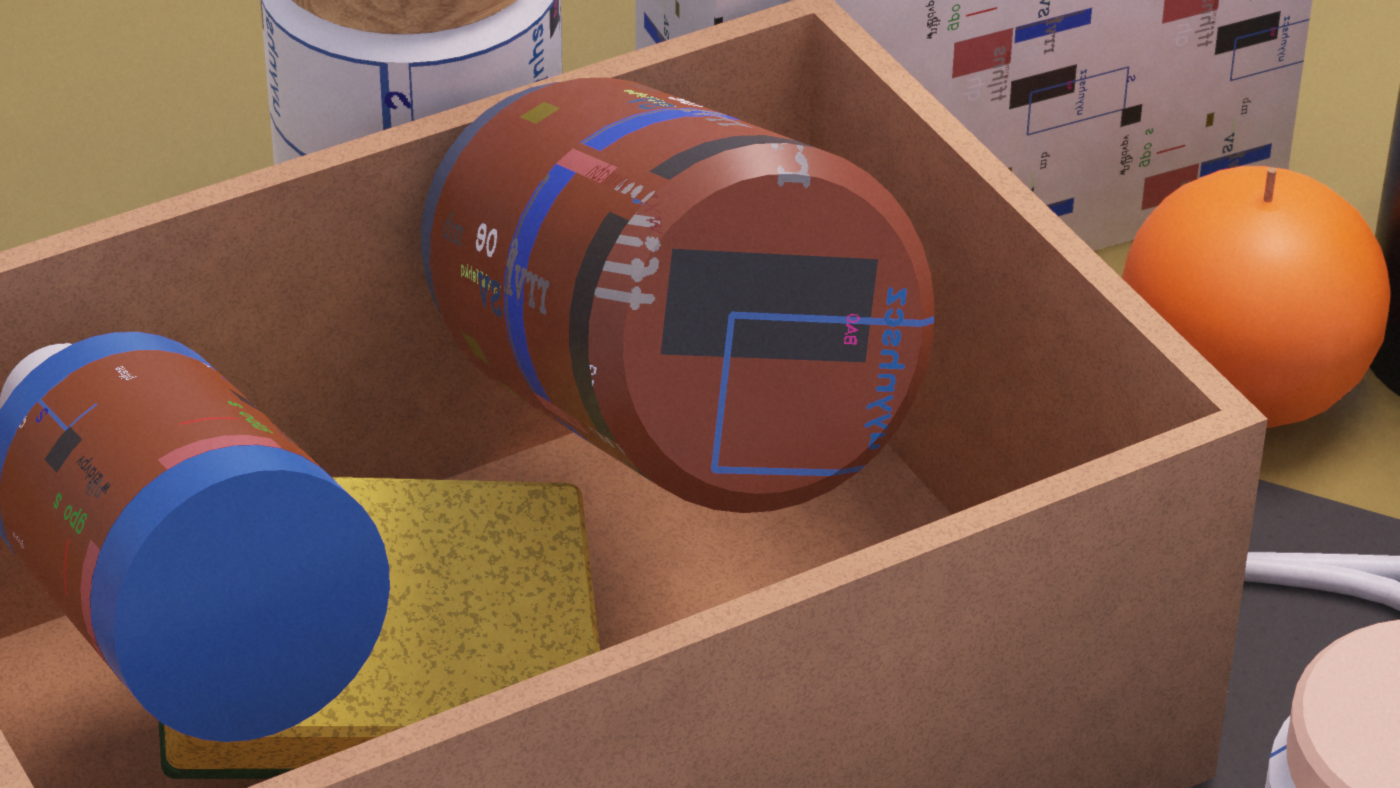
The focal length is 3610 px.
Q: closer one? pixel x=7, y=593 / the bottle at x=187, y=536
A: bottle at x=187, y=536
Q: closer one? pixel x=576, y=56 / pixel x=736, y=623
A: pixel x=736, y=623
Q: Camera distance of the jar at x=681, y=289, in cm?
A: 80.2
Q: Measure pixel x=1220, y=543 to the bottle at x=187, y=536, straight line. I need it in cm.
A: 25.0
Q: What's the straight distance from pixel x=7, y=593 over to the jar at x=681, y=289, in cm?
A: 23.3
Q: depth of pixel x=162, y=556
I need it in cm.
A: 76.0
Q: Looking at this photo, what's the depth of pixel x=554, y=247, in cm?
A: 82.8
